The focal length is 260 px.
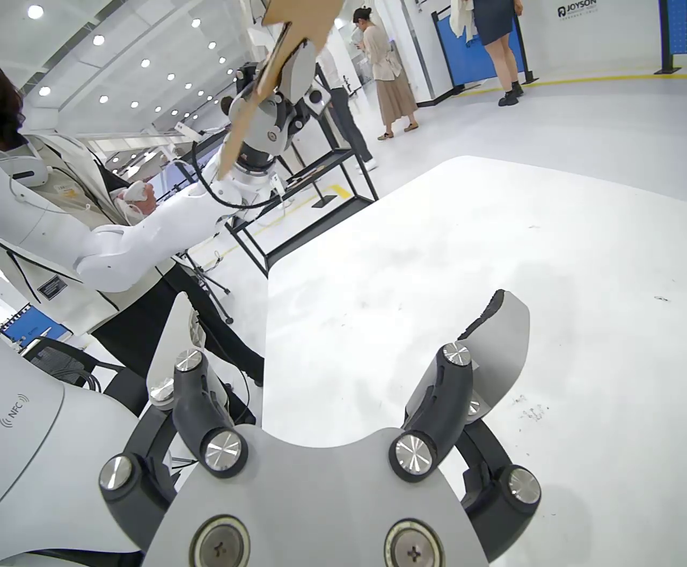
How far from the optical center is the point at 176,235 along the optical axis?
451mm

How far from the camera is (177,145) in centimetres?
650.8

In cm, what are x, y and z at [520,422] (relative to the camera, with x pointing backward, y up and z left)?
(-20.7, -12.4, -16.8)

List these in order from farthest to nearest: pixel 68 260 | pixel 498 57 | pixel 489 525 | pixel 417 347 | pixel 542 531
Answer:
pixel 498 57 > pixel 68 260 > pixel 417 347 > pixel 542 531 > pixel 489 525

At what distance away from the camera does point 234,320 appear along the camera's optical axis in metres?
2.26

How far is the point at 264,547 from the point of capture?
0.05 metres

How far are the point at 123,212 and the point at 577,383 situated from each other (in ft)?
3.80

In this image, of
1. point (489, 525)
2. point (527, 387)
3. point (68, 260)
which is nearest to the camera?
point (489, 525)

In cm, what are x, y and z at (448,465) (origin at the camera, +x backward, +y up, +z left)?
(-21.8, -16.7, -10.9)

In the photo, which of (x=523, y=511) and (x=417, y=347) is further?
(x=417, y=347)

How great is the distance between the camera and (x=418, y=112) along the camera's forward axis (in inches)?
174.78

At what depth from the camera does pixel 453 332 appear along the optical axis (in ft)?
0.99

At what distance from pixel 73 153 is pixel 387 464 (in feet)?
3.71

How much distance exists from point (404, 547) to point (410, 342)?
0.29 meters

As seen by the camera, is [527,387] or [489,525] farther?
[527,387]

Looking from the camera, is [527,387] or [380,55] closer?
[527,387]

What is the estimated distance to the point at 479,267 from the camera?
352 millimetres

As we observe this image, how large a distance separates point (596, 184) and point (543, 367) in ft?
1.07

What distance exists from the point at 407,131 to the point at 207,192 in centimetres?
438.8

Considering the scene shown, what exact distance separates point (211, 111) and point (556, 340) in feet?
26.50

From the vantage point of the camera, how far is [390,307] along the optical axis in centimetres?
38.5

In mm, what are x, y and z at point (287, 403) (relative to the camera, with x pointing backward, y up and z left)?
(-351, -172, 53)

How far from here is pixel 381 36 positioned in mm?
3216
